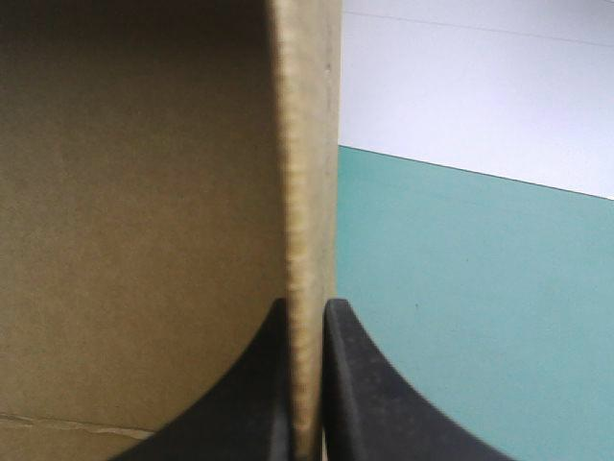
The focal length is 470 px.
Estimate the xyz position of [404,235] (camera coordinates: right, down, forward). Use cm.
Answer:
(11.9, 3.3, 57.2)

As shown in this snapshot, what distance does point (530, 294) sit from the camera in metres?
0.52

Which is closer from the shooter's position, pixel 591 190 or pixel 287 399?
pixel 287 399

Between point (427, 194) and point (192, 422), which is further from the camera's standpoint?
point (427, 194)

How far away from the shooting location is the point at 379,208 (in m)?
0.60

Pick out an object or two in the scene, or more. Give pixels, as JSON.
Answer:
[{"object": "cover", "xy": [173, 230]}]

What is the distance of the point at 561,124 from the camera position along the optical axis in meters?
0.62

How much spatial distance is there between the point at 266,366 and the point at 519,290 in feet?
1.65

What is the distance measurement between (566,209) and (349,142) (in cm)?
28.7

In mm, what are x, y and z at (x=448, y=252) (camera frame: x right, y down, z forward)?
(167, 51, 556)

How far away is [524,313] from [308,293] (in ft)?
1.59

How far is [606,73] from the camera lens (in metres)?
0.61

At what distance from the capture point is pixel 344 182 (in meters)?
0.62

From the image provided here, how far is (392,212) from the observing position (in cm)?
59.2

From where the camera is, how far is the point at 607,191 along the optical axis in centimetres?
60.9

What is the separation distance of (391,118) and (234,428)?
24.96 inches

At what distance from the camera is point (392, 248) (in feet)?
1.85
